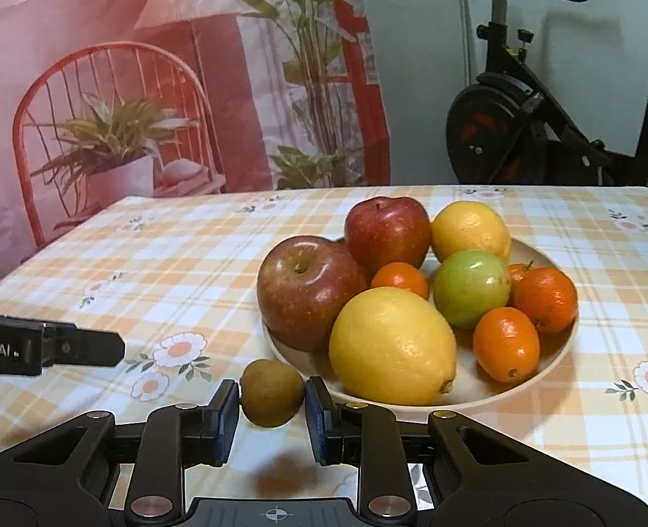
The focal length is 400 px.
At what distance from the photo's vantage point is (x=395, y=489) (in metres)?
0.06

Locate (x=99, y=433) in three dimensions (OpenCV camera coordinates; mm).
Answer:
(-47, 36, 71)

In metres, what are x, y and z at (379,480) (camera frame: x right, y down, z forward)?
(0.011, 0.038, 0.065)

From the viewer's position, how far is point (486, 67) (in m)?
1.17

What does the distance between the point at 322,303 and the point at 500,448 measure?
0.451 feet

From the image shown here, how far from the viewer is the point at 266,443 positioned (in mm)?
186

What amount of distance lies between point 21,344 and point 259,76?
0.84 m

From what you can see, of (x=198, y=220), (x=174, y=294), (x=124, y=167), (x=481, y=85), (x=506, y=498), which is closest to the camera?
(x=506, y=498)

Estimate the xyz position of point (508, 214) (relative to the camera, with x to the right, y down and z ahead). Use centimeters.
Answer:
(18.9, -5.2, 38.2)

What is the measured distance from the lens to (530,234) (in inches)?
13.37

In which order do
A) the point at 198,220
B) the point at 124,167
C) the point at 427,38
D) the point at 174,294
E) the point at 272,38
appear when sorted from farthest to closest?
the point at 427,38 > the point at 272,38 > the point at 124,167 > the point at 198,220 > the point at 174,294

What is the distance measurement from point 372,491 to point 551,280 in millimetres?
176

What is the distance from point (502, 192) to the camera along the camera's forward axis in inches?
17.64

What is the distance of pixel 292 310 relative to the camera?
0.21 meters

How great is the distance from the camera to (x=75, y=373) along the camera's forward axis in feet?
0.82

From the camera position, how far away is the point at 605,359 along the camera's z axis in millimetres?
192

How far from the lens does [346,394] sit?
186 mm

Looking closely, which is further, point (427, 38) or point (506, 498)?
point (427, 38)

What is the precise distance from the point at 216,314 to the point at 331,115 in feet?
2.59

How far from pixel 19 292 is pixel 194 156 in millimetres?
486

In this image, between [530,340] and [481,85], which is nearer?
[530,340]

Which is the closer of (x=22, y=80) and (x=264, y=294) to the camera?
(x=264, y=294)

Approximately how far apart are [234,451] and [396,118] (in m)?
1.49
